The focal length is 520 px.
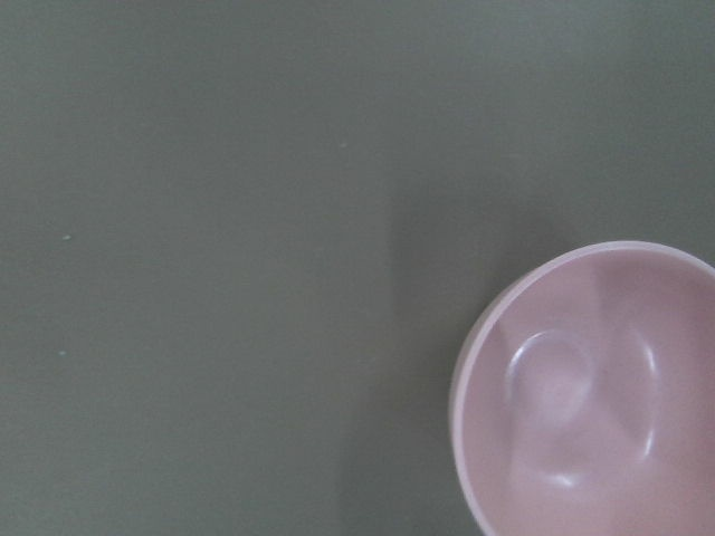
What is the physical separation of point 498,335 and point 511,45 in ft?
0.428

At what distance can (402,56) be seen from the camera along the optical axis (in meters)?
0.229

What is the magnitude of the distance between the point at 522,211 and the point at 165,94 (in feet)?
0.538

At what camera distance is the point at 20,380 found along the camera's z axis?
0.698ft

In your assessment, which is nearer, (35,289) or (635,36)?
(35,289)

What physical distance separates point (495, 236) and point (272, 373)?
0.384ft

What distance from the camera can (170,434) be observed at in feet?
0.737

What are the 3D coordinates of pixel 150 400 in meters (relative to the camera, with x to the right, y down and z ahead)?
(-0.089, 0.056, 0.223)

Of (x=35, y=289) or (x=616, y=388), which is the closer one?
(x=35, y=289)

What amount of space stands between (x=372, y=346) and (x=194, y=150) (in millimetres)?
114

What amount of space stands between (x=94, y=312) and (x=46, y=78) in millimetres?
97

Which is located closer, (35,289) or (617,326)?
(35,289)

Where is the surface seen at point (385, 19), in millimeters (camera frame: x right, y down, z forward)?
(12, -110, 226)

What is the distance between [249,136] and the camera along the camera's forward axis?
223mm

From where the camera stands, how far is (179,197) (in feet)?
0.725

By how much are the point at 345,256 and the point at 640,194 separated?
0.466 ft

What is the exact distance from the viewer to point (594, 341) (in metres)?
0.235

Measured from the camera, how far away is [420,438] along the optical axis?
0.235 m

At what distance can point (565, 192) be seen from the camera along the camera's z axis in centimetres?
23.9

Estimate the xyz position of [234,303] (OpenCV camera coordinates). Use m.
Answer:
(-0.053, 0.014, 0.223)

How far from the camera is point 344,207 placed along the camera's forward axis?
0.224 m
